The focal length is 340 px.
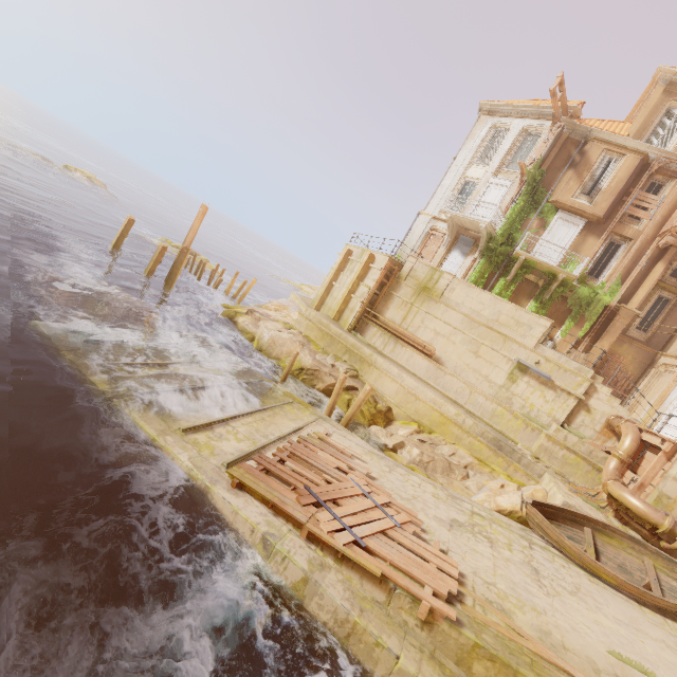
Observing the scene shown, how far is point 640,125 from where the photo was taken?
19453 mm

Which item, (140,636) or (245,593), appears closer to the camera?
(140,636)

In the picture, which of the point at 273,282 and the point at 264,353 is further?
the point at 273,282

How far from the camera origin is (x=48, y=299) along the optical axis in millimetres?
11883

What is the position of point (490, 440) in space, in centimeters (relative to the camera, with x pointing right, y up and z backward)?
(655, -441, -1461)

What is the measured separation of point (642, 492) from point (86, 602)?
51.2 ft

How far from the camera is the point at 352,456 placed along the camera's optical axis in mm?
11375

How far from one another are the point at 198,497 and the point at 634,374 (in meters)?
24.4

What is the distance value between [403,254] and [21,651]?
82.9 feet

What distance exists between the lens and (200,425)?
9055mm

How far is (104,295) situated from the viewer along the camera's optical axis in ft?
49.0

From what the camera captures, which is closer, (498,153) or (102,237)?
(498,153)

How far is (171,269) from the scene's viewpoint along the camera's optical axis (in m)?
18.4

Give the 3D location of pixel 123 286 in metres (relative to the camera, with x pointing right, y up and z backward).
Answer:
(-11.85, 2.88, -18.64)

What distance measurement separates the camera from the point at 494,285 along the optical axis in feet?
72.0

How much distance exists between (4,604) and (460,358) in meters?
17.1

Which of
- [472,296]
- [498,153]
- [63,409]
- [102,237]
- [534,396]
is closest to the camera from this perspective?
[63,409]

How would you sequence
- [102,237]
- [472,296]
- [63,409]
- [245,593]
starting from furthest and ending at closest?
[102,237], [472,296], [63,409], [245,593]

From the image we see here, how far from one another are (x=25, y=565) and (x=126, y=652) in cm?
207

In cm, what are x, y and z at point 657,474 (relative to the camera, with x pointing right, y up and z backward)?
(1075, -458, -1141)

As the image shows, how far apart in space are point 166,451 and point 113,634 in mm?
3368

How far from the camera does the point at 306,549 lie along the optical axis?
22.2 feet

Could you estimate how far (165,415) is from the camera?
28.9ft
